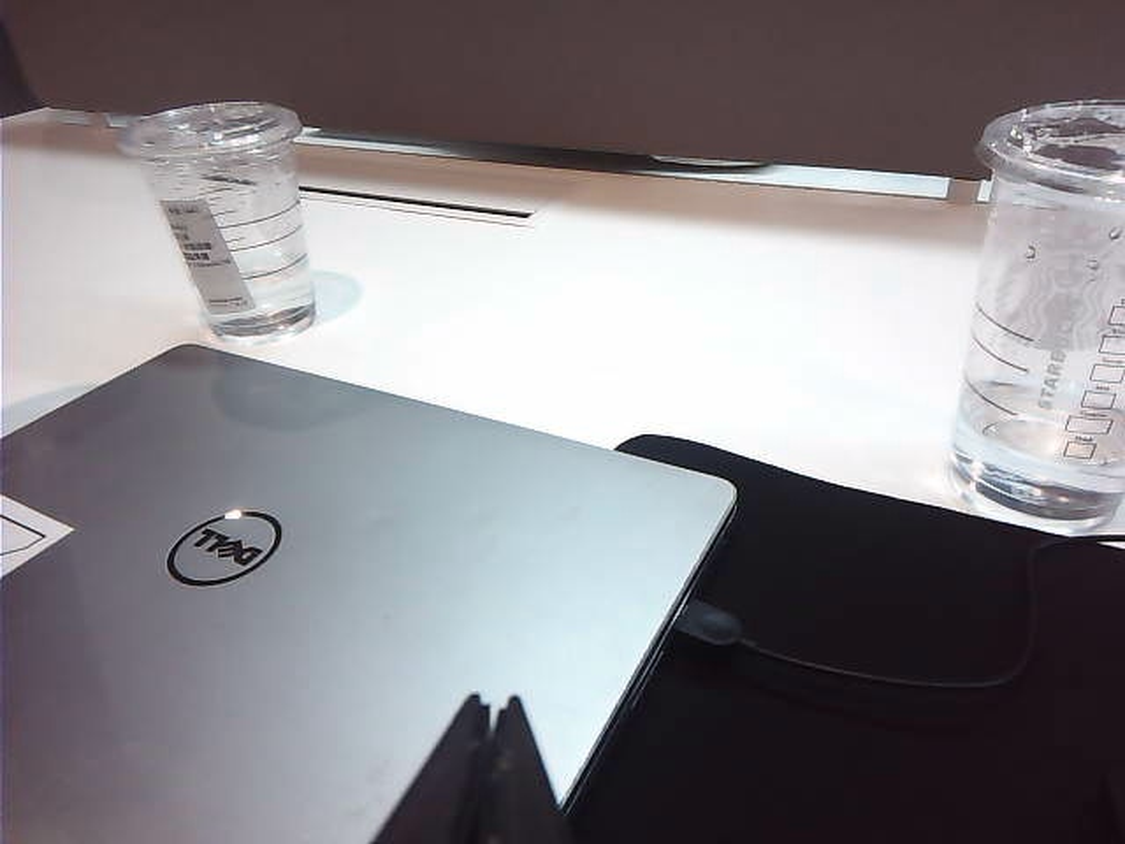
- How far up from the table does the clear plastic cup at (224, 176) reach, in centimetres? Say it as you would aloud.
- Twelve centimetres.
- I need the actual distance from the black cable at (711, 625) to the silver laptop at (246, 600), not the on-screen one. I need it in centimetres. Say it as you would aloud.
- Sixteen centimetres.
